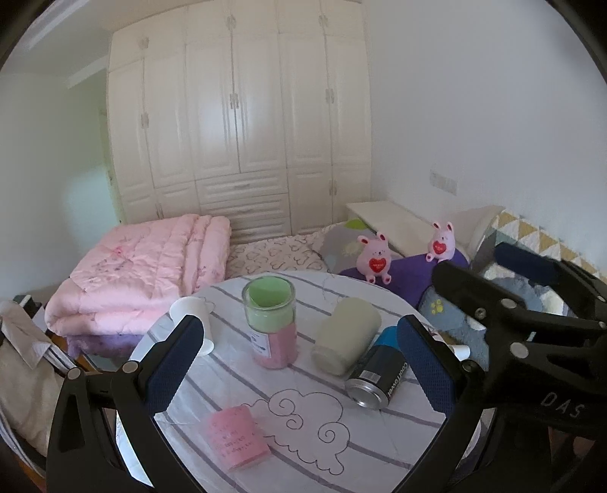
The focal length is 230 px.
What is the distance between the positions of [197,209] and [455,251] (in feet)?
6.276

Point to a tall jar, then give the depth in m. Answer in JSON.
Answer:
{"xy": [270, 319], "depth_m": 0.271}

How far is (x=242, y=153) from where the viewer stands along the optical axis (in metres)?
1.782

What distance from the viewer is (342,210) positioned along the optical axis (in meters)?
2.175

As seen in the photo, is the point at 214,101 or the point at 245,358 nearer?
the point at 245,358

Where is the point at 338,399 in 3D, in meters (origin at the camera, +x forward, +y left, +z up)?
(0.266, -0.055, -0.202)

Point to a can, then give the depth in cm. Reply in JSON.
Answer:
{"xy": [379, 374], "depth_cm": 23.8}

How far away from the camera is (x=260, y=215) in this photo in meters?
2.045

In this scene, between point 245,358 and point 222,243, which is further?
point 222,243

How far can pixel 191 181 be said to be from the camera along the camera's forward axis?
178.8 centimetres

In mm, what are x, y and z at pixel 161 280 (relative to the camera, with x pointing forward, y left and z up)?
(842, 561, -128)

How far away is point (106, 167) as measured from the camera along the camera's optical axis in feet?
6.370

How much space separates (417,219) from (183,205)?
1.877m

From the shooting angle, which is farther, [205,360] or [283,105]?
[283,105]

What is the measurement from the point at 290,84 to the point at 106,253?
182.3 centimetres

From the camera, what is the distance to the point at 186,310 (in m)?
0.348

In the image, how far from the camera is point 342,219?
2.213 meters

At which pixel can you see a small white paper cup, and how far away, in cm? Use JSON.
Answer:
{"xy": [191, 305], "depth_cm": 35.9}

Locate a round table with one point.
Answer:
[379,448]

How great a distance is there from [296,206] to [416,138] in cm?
118.0

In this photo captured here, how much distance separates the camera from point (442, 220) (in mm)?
1238
